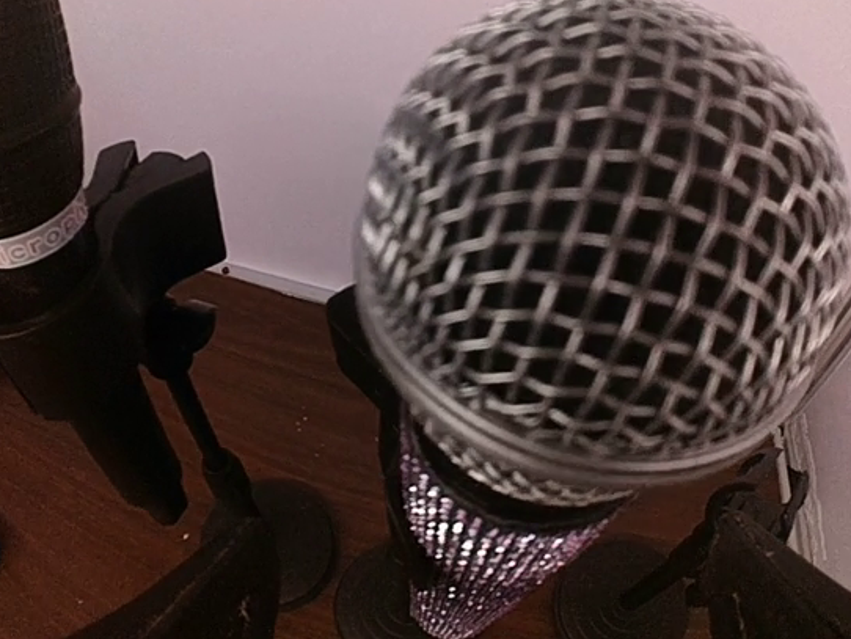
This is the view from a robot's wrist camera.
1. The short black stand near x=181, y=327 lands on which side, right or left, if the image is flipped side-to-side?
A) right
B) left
A) right
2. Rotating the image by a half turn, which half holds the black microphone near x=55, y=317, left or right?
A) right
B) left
A) right
